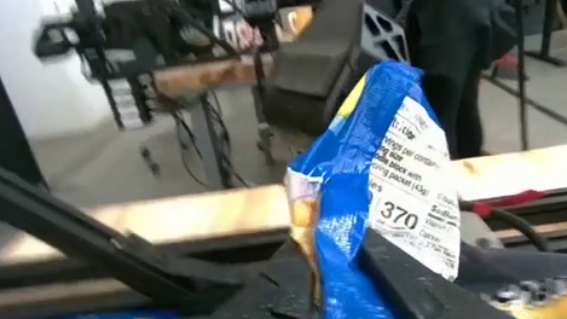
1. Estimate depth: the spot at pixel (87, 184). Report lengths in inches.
Around 102.9 inches.
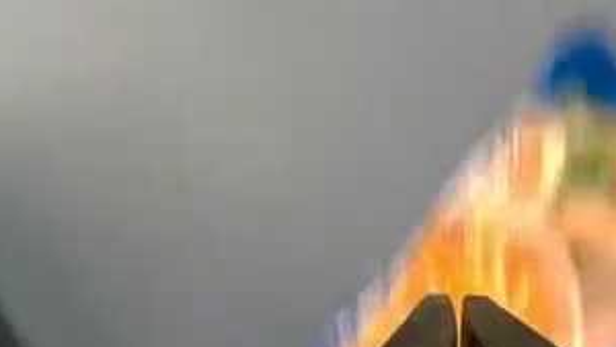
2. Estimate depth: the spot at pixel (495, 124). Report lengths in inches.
Around 5.9 inches.
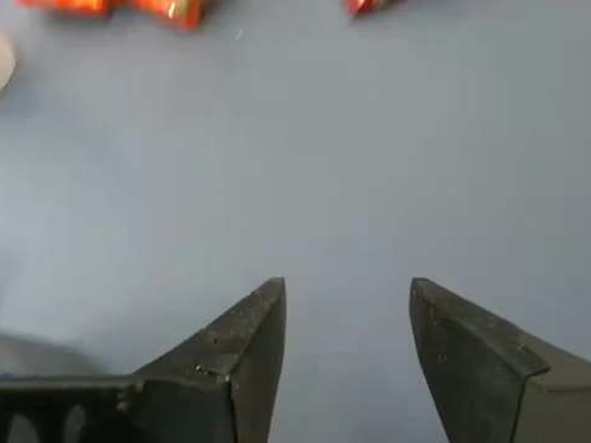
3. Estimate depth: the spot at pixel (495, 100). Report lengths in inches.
Around 11.5 inches.
